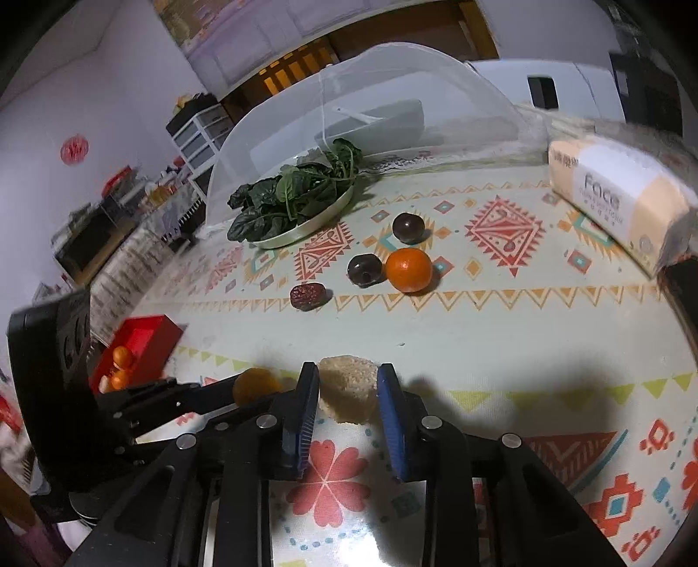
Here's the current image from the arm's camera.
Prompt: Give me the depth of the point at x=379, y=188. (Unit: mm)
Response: I'd estimate 327 mm.

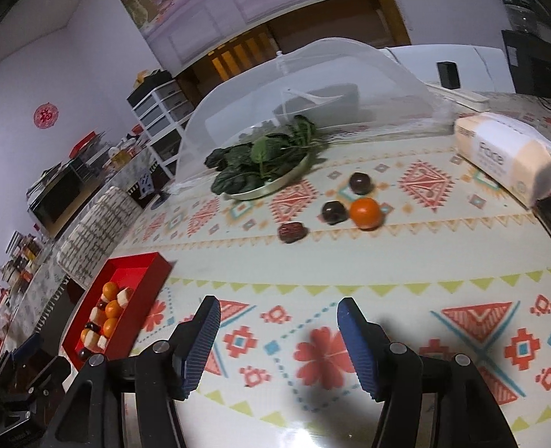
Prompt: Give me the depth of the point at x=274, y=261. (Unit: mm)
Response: I'd estimate 257 mm.

